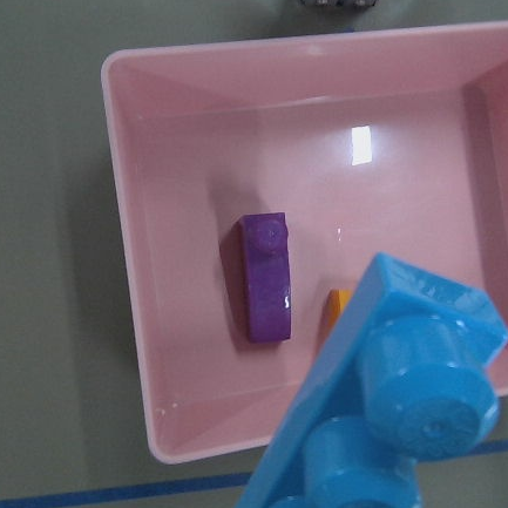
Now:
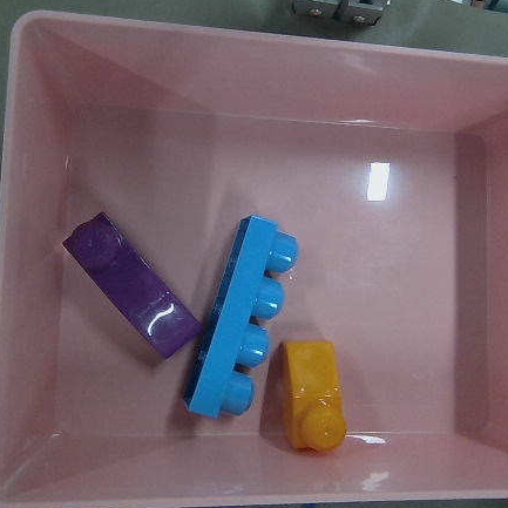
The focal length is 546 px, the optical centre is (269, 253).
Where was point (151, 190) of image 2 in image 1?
[212, 183]
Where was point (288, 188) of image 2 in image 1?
[324, 161]
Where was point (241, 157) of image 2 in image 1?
[281, 142]
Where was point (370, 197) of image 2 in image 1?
[394, 156]
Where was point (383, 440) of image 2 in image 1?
hidden
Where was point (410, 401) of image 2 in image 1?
hidden
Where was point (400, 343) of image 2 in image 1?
hidden
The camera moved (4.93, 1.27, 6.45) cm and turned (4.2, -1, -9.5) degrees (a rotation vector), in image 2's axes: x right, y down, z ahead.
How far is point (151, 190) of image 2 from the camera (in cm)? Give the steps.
Same point in image 1: (212, 183)
Lens distortion: small
Without the rotation = (212, 183) rotated by (-4.2, 1, 9.5) degrees = (231, 216)
Shift in x = 231 - 151 = 80 px
Pixels from centre = 231 - 269 = -38 px
Depth = (focal length * move right - pixels from centre * move ahead) / shift = (546 * 4.93 - (-38) * 6.45) / 80 = (2691.78 - (-245.1)) / 80 = 2936.88 / 80 = 36.7 cm
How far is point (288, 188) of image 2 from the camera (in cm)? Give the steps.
Same point in image 1: (324, 161)
Lens distortion: small
Without the rotation = (324, 161) rotated by (-4.2, 1, 9.5) degrees = (344, 212)
Shift in x = 344 - 288 = 56 px
Pixels from centre = 344 - 269 = 75 px
Depth = (focal length * move right - pixels from centre * move ahead) / shift = (546 * 4.93 - 75 * 6.45) / 56 = (2691.78 - 483.75) / 56 = 2208.03 / 56 = 39.4 cm
